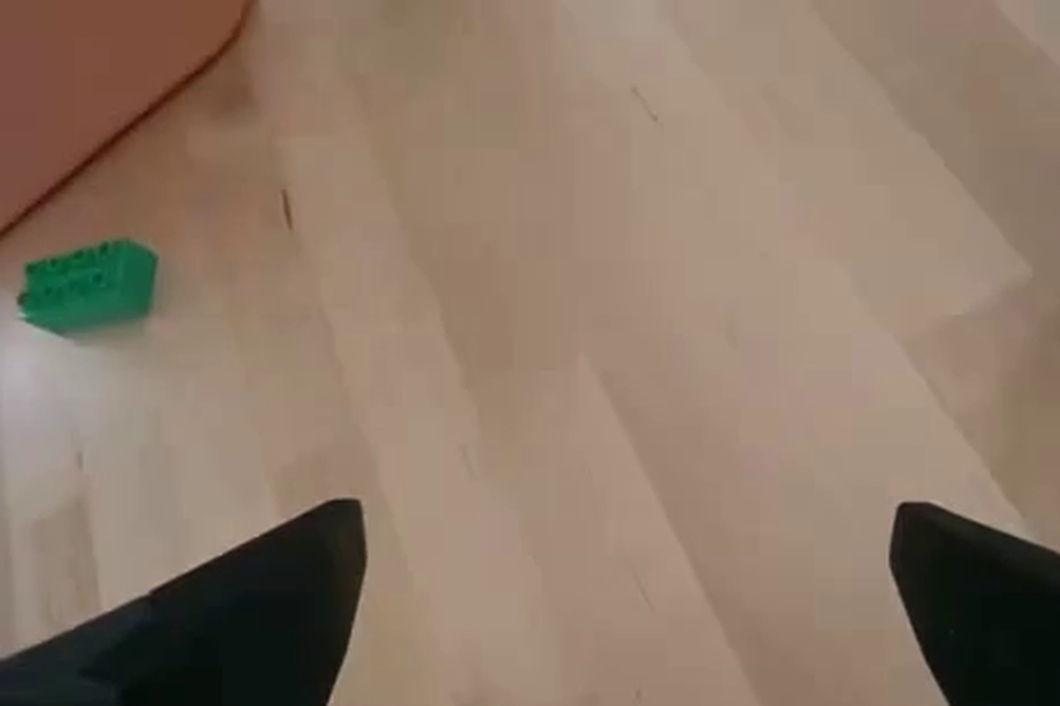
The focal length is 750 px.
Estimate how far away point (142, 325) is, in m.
0.359
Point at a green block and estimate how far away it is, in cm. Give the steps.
Location: (89, 288)
Edges: (20, 300), (154, 273)
Span in pixels = √((154 − 20)² + (300 − 273)²) = 137 px
Real span ≈ 6.6 cm
Distance from the camera = focal length × real span / span in pixels = 750 × 6.6 / 137 = 36.1 cm
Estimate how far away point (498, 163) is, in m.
0.316
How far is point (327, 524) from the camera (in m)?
0.103
